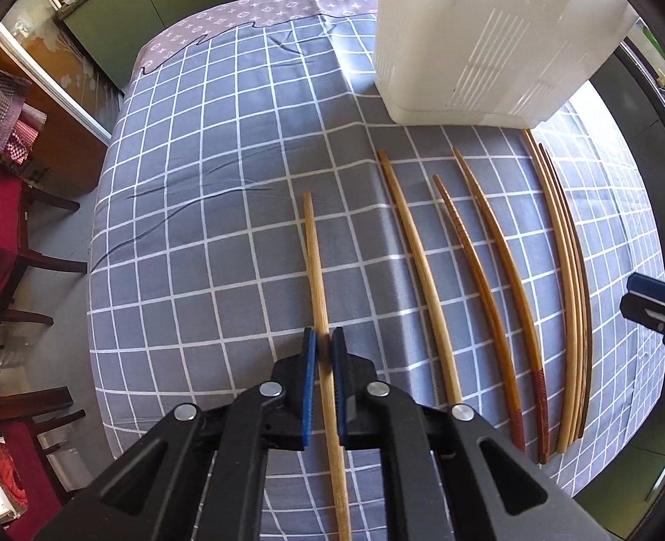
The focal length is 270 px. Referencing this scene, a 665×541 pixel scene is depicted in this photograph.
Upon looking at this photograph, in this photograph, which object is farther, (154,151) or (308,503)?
(154,151)

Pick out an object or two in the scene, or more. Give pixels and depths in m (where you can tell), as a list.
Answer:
- checked tablecloth (191, 228): 0.139 m
- white slotted holder (478, 47)

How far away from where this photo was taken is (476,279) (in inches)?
5.25

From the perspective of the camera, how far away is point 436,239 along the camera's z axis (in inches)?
5.41

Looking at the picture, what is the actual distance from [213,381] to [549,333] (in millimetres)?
202

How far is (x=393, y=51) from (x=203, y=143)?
0.127m

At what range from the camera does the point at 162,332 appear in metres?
0.129

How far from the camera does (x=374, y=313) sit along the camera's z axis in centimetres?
13.1

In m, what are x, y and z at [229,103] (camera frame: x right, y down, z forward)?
(-0.071, -0.116, 0.153)

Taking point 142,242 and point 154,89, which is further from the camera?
point 154,89

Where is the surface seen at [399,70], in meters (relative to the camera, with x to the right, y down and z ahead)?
(0.035, -0.101, 0.108)

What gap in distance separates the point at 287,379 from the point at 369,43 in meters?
0.239

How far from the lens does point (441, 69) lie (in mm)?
98

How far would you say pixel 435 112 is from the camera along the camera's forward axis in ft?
0.441

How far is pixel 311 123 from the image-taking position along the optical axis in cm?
14.9

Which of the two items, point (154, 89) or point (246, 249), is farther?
point (154, 89)

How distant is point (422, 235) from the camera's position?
0.138 m

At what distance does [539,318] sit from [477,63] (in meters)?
0.147
